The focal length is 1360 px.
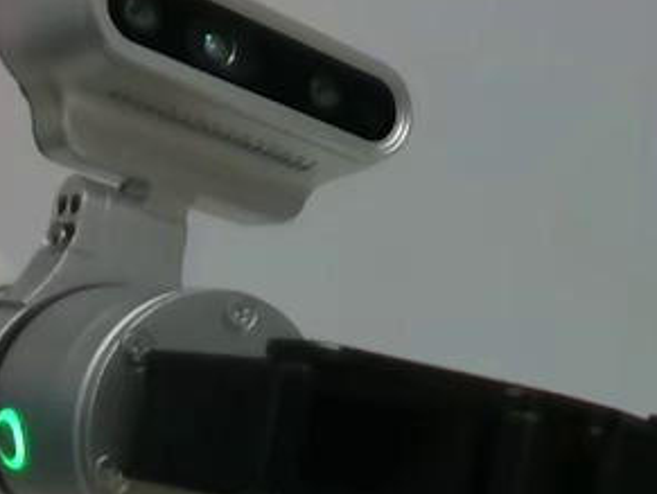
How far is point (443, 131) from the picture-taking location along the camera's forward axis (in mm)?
763

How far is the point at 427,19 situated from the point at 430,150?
70 mm

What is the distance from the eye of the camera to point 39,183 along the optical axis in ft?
2.365

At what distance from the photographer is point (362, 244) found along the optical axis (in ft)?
2.488

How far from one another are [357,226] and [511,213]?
90 millimetres

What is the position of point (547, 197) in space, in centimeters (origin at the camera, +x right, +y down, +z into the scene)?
(12.5, -2.9, 78.0)

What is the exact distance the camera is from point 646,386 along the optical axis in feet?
2.641

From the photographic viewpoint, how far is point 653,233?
2.618ft

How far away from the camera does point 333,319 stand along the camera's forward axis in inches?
29.86

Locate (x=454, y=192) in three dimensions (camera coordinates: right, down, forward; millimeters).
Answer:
(70, -31, 768)

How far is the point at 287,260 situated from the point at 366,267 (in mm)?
44

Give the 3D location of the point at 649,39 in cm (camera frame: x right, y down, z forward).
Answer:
(18.5, -12.0, 78.7)

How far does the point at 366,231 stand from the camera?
2.488 ft

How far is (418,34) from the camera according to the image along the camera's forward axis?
29.74 inches

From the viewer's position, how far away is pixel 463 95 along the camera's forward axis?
2.507 feet
